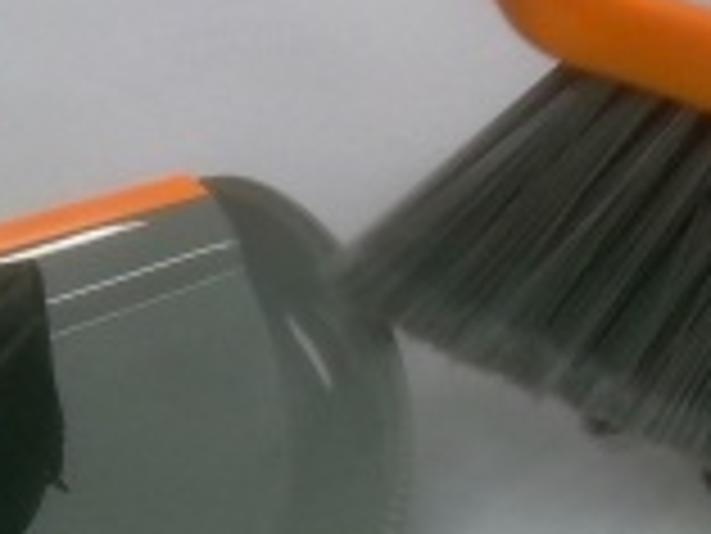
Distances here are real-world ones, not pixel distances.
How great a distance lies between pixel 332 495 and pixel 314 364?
0.122ft

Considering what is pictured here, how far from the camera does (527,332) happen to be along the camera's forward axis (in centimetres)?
17.9

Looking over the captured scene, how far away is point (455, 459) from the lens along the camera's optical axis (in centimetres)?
21.2

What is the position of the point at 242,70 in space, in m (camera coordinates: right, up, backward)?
(-0.036, 0.063, -0.315)

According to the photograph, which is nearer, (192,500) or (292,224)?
(192,500)

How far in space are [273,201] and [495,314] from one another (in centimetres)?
7.8

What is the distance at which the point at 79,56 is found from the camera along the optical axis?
309 mm

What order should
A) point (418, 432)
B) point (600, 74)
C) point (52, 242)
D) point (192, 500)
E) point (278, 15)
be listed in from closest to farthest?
point (600, 74) < point (192, 500) < point (418, 432) < point (52, 242) < point (278, 15)

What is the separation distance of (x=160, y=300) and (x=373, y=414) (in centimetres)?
7.0

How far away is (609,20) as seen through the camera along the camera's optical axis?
0.528ft

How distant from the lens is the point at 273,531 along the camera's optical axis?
192 millimetres

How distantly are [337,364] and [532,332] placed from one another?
50 mm

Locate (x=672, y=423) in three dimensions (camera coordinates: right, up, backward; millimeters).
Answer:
(59, -29, -180)

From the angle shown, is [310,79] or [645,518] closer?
[645,518]

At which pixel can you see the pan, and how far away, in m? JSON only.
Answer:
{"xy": [178, 445], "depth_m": 0.205}

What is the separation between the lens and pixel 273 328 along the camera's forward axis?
23.0cm

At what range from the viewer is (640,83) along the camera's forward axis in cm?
16.6

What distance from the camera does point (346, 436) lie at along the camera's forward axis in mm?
196
